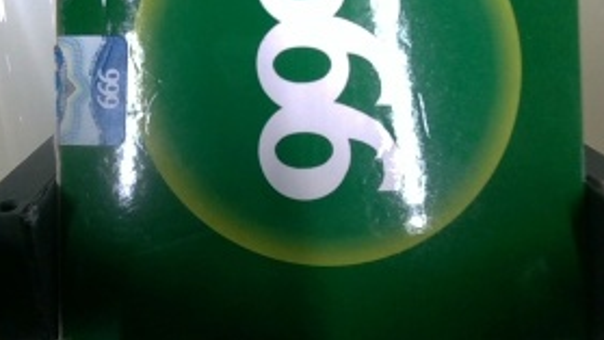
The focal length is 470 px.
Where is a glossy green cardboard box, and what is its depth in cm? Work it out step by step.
Position in the image: (319, 48)
Edges: (59, 116), (579, 116)
Size in the image = 579 − 59 = 520 px
Physical size ≈ 6.6 cm
Distance = focal length × physical size ÷ size in the image = 470 × 6.6 ÷ 520 = 6.0 cm
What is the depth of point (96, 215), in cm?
6.0
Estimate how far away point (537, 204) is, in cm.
6.1
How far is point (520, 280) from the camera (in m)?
0.061
